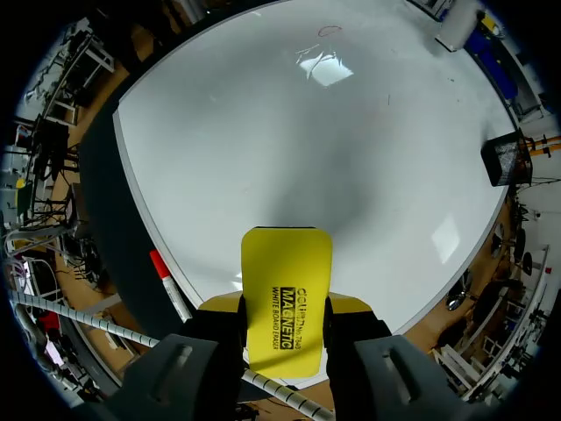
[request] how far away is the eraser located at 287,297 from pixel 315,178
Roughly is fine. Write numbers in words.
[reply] Thirteen centimetres
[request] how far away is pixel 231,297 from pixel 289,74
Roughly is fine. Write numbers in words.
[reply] Twenty-four centimetres
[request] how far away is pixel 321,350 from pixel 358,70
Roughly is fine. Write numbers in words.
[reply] Twenty-nine centimetres
